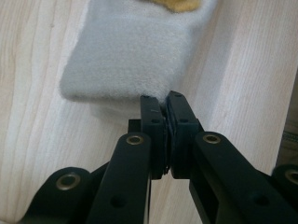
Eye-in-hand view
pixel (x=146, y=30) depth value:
13.5 centimetres.
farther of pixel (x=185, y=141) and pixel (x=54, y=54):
Pixel (x=54, y=54).
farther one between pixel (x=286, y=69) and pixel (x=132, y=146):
Pixel (x=286, y=69).
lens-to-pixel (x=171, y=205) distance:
17.3 centimetres.
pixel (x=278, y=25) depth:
19.1 centimetres.
